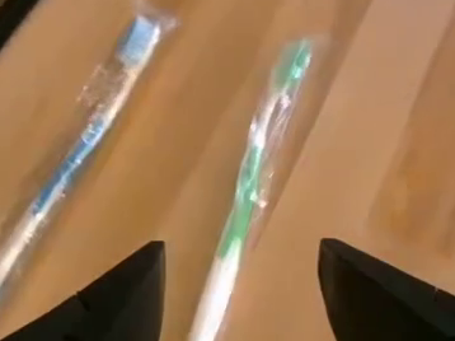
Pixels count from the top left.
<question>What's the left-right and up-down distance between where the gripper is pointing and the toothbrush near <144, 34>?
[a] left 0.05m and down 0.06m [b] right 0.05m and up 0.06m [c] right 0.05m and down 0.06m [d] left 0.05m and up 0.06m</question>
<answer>d</answer>
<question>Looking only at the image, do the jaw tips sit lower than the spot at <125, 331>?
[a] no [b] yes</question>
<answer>a</answer>
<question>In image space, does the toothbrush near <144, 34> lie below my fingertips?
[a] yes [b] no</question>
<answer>b</answer>
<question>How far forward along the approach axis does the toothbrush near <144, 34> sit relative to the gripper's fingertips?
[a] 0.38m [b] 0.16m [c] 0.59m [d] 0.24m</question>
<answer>b</answer>
